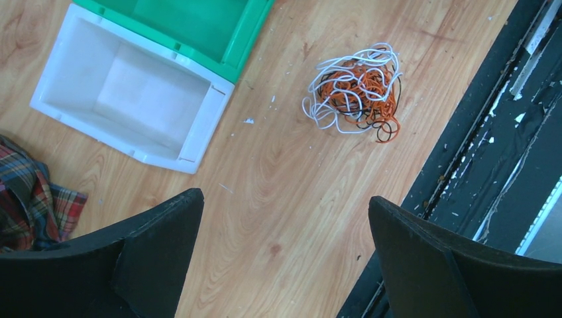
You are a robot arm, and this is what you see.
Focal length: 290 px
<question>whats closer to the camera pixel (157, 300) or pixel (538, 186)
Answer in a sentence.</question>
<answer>Pixel (157, 300) is nearer the lens.</answer>
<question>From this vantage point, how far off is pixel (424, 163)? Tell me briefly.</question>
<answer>36.8 centimetres or so.</answer>
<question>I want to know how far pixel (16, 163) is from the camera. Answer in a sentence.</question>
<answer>Its depth is about 35.9 centimetres.</answer>
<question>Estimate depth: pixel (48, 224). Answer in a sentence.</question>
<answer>The depth is 36.8 centimetres.</answer>
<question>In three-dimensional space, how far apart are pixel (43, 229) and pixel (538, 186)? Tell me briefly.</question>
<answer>Best guess: 64.4 centimetres.</answer>
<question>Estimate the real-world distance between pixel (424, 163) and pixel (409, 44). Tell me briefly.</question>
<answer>About 15.3 centimetres, straight-line.</answer>
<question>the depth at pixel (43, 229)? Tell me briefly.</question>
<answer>Estimated at 37.3 centimetres.</answer>
